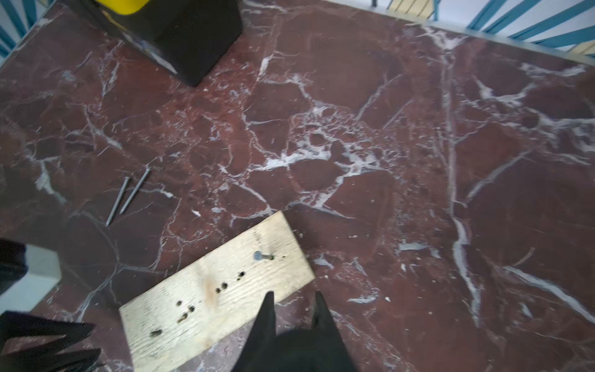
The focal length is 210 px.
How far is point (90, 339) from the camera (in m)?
0.257
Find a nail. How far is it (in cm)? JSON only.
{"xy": [261, 257], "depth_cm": 23.1}
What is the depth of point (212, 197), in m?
0.294
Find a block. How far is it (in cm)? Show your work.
Pixel: (219, 296)
Endpoints: (129, 349), (299, 245)
Span in the image = sqrt((299 - 129)^2 + (349 - 245)^2) = 199 px
Actual span ≈ 20.3 cm
Distance = focal length * actual span / span in the image = 210 * 20.3 / 199 = 21.4 cm
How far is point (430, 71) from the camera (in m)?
0.327
